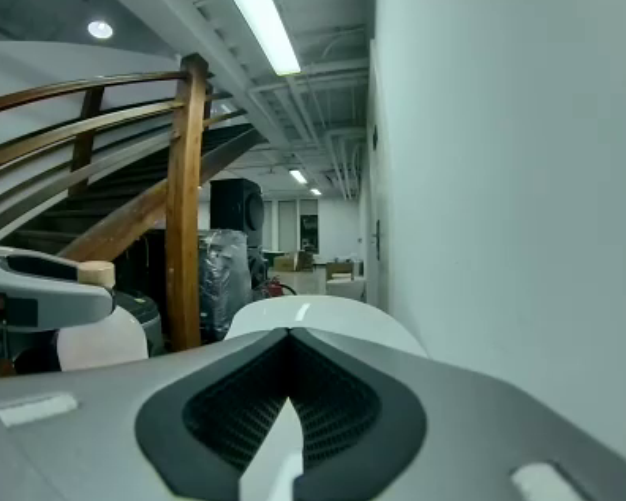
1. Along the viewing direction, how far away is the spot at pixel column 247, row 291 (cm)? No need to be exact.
212
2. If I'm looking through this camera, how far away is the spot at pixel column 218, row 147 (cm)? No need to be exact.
179
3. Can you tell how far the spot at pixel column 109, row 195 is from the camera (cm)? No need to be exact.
126
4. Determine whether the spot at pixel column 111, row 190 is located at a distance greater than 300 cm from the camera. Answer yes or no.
no
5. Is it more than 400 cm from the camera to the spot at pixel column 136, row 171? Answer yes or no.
no
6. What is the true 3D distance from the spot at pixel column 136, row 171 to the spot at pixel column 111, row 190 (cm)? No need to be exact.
36
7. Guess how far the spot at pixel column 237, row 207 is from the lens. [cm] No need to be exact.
247
